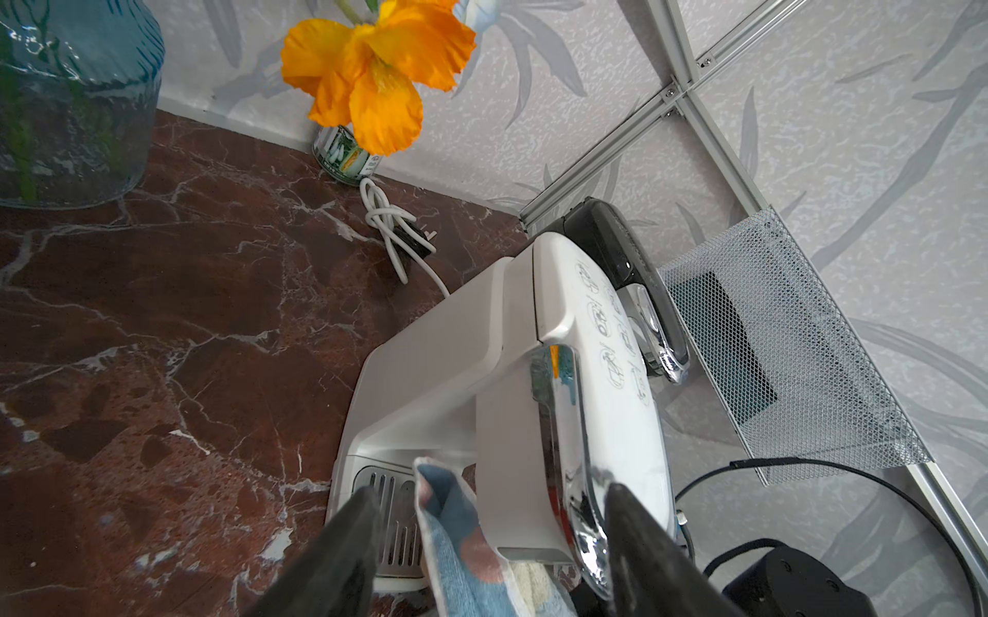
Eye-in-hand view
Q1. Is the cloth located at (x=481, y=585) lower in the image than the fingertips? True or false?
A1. True.

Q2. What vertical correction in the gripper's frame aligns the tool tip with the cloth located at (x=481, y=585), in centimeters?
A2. The up/down offset of the cloth located at (x=481, y=585) from the tool axis, in the end effector's frame, is 15.0 cm down.

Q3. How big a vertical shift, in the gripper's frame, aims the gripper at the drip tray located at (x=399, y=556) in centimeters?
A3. In the end effector frame, the vertical misalignment between the approach axis and the drip tray is 20.7 cm down.

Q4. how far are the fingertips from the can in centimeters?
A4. The straight-line distance between the gripper tips and the can is 42.5 cm.

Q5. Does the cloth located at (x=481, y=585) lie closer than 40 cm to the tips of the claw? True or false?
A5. True.

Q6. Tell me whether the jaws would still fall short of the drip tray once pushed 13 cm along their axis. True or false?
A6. False.

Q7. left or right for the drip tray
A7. Relative to my fingers, the drip tray is on my left.

